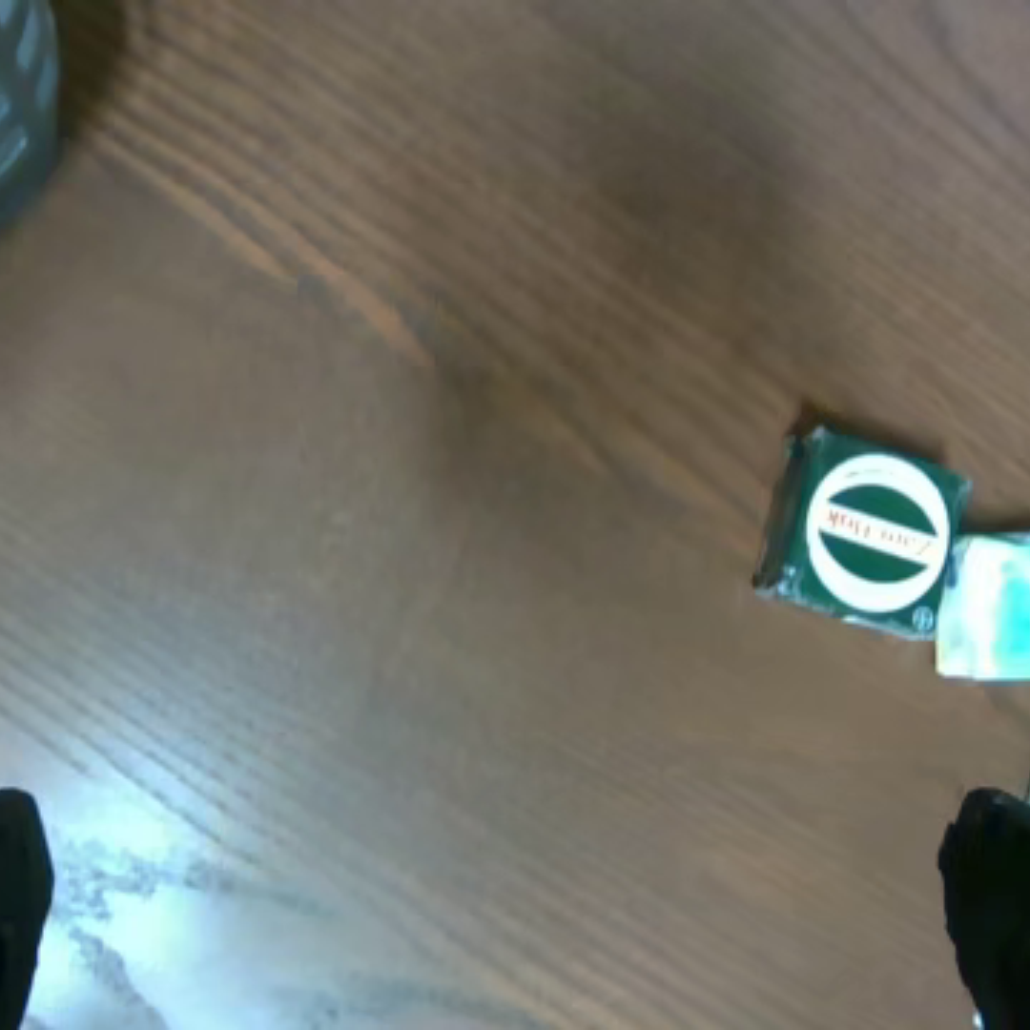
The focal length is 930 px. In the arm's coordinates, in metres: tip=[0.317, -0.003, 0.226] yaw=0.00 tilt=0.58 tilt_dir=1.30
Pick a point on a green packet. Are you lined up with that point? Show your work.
Green packet: pixel (865, 502)
Where the gripper would land: (366, 680)
Gap right in the picture: about 0.174 m
Gap up in the picture: about 0.065 m
Picture right, in the arm's axes = (cos(yaw), sin(yaw)) = (cos(0.00), sin(0.00)) = (1.000, 0.000)
Picture up, in the arm's axes = (-sin(yaw), cos(yaw)) = (0.000, 1.000)
Move = gap right * picture right + gap up * picture up = 0.174 * (1.000, 0.000) + 0.065 * (0.000, 1.000) = (0.174, 0.065) m
Goal = tip + move = (0.317, -0.003) + (0.174, 0.065) = (0.491, 0.062) m
Length of the move = sqrt(0.174^2 + 0.065^2) = 0.186 m
Lined up (within 0.02 m)? 0.186 >= 0.02, so no
